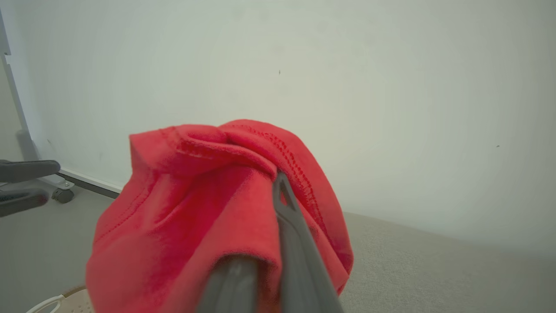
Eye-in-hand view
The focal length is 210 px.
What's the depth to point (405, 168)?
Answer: 54.5 centimetres.
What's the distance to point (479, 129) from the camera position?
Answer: 47.2 centimetres.
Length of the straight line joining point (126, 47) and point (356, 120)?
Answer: 67.2 centimetres.
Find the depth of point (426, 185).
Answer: 55.1 centimetres.
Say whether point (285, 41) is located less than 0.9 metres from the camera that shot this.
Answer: Yes.
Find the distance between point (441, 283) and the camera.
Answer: 33.4 centimetres.
